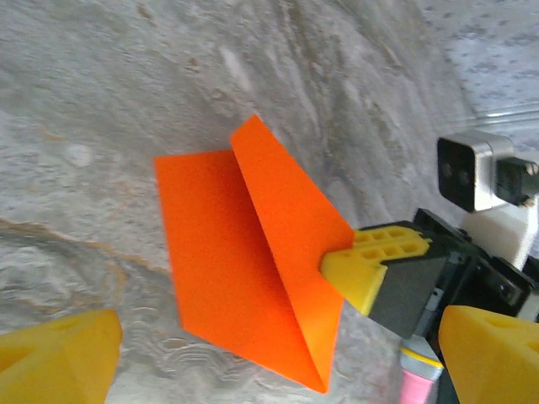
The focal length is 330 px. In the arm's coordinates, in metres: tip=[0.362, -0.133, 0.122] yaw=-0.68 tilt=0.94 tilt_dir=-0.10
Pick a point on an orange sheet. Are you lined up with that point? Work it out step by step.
Orange sheet: at (251, 227)
Going straight down, the gripper lands at: (117, 275)
Error right in the picture ≈ 0.073 m
Error up in the picture ≈ 0.021 m
Picture right, in the arm's axes = (cos(yaw), sin(yaw)) = (cos(-0.68), sin(-0.68)) = (0.778, -0.629)
Picture up, in the arm's axes = (-sin(yaw), cos(yaw)) = (0.629, 0.778)
Move = error right × picture right + error up × picture up = 0.073 × (0.778, -0.629) + 0.021 × (0.629, 0.778) = (0.070, -0.030) m
Goal = tip + move = (0.362, -0.133) + (0.070, -0.030) = (0.432, -0.163) m
Length of the move = √(0.070² + (-0.030)²) = 0.076 m
Lined up (within 0.02 m)? 0.076 ≥ 0.02, so no
